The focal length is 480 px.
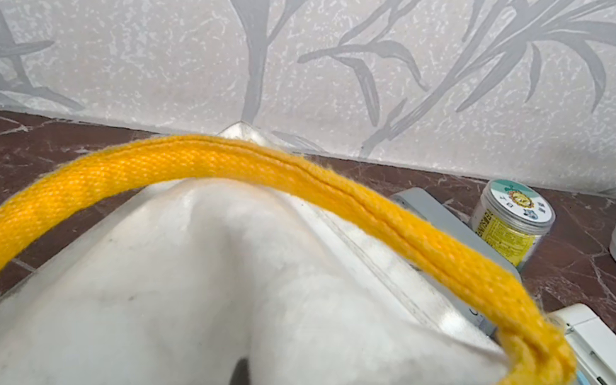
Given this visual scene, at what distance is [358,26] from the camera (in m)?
0.671

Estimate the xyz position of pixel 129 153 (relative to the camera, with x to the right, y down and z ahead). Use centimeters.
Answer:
(-4.8, -1.0, 12.3)

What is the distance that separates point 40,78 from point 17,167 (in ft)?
0.507

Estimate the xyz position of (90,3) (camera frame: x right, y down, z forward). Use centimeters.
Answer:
(-29.0, -23.6, 58.4)

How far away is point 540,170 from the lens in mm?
889

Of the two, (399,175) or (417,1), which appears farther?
(399,175)

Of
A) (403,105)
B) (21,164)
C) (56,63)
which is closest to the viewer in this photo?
(21,164)

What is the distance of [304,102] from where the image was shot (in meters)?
0.729

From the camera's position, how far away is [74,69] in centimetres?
63.4

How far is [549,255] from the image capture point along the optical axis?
0.714m

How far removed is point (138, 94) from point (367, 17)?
1.152 ft

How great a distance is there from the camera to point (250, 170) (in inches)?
5.03

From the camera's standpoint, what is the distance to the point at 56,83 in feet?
2.102

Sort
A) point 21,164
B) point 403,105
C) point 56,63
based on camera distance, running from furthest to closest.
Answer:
point 403,105 > point 56,63 > point 21,164

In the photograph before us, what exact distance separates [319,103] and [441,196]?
0.227 meters

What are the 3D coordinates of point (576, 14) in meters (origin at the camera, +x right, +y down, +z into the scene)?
(0.405, -0.257, 0.720)

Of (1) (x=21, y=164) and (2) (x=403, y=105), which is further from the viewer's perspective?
(2) (x=403, y=105)

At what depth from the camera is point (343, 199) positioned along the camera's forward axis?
0.117m

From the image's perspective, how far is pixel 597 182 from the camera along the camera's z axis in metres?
0.930

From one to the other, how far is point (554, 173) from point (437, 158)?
23.1 centimetres

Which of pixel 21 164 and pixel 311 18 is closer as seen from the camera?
pixel 21 164

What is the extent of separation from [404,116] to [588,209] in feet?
1.132

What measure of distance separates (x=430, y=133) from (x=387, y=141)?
0.235 ft
